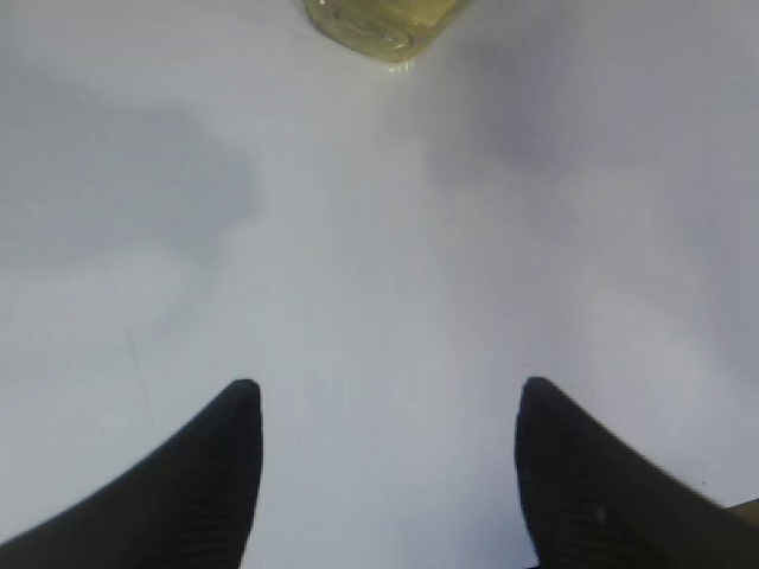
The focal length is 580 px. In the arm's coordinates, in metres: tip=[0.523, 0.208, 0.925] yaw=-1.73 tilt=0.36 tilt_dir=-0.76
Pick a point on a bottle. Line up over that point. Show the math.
Bottle: at (388, 30)
Going straight down, the gripper lands at: (316, 306)
Gap right in the picture ≈ 0.027 m
Gap up in the picture ≈ 0.121 m
Picture right, in the arm's axes = (cos(yaw), sin(yaw)) = (cos(-1.73), sin(-1.73)) = (-0.159, -0.987)
Picture up, in the arm's axes = (-sin(yaw), cos(yaw)) = (0.987, -0.159)
Move = gap right × picture right + gap up × picture up = 0.027 × (-0.159, -0.987) + 0.121 × (0.987, -0.159) = (0.115, -0.046) m
New position = tip + move = (0.523, 0.208) + (0.115, -0.046) = (0.638, 0.162) m
Distance to move = √(0.115² + (-0.046)²) = 0.124 m
Lined up already (within 0.02 m)? 0.124 ≥ 0.02, so no
